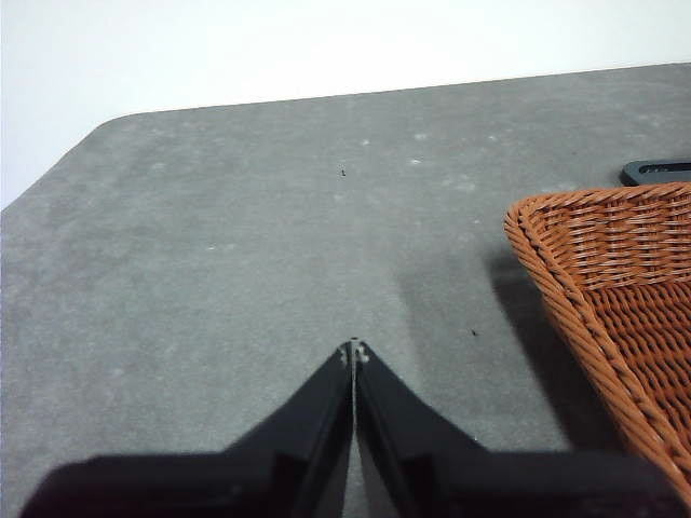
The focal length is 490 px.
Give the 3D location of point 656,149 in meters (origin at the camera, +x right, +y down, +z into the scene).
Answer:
(0.306, -0.111, 0.497)

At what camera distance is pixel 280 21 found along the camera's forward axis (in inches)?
26.47

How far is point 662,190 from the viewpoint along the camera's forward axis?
0.987 ft

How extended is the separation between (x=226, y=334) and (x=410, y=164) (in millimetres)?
282

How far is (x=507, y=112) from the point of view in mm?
617

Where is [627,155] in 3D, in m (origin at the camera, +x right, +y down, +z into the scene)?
(0.272, -0.103, 0.490)

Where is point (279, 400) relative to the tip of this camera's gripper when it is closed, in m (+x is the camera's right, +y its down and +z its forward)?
(-0.041, 0.050, 0.135)

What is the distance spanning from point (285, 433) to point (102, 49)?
0.744 meters

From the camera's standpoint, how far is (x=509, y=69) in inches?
29.22

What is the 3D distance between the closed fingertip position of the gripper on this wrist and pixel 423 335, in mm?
175

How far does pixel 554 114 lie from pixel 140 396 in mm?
546

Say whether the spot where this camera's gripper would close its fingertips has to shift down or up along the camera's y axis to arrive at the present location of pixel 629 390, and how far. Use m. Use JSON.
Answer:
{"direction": "down", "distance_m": 0.021}

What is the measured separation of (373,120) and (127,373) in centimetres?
45.2

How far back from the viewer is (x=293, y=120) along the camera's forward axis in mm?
658

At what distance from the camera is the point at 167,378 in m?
0.287

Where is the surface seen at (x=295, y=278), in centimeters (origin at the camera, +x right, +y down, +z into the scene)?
(-4.3, 1.4, 35.9)

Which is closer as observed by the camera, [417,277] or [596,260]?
[596,260]

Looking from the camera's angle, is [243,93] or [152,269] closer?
[152,269]

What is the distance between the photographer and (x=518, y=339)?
0.292m

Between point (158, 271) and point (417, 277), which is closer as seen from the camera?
point (417, 277)

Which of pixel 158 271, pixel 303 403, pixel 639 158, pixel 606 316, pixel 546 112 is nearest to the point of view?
pixel 303 403

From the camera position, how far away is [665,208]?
303 millimetres

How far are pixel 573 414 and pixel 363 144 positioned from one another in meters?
0.399

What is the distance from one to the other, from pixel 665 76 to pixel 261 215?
0.622 m

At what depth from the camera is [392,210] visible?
1.418 ft

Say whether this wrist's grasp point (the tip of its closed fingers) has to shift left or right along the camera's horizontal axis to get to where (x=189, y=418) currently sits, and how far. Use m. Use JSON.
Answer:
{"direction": "left", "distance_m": 0.088}

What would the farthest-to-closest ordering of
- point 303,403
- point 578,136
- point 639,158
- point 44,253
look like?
1. point 578,136
2. point 639,158
3. point 44,253
4. point 303,403
